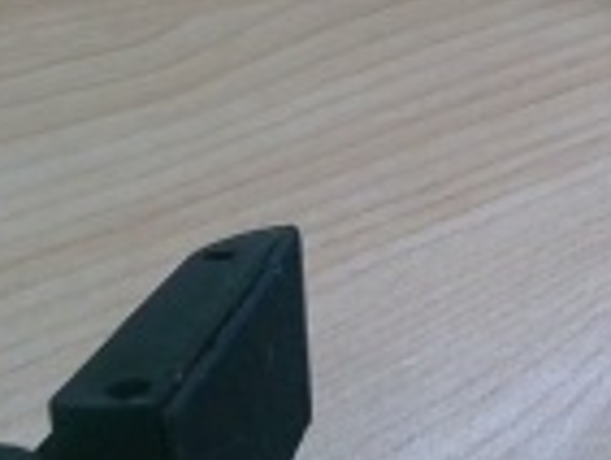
Of point (10, 15) and point (15, 297), which sits deeper in the scene?
1) point (10, 15)
2) point (15, 297)
Answer:
1) point (10, 15)
Of point (140, 88) and point (32, 275), which sits deeper in the scene?
1) point (140, 88)
2) point (32, 275)
Answer:
1) point (140, 88)
Of point (214, 366) and point (491, 19), which sits deeper in the scene?
1) point (491, 19)
2) point (214, 366)
Answer:
1) point (491, 19)
Estimate how far from the lens point (504, 110) is.
1) 16.3 inches
2) 35.7 inches
3) 77.9 inches
4) 7.5 inches
Answer:
4) 7.5 inches
Measure point (491, 19) to point (15, 297), straight line.
1) 2.3 inches
2) 4.5 inches
Answer:
2) 4.5 inches
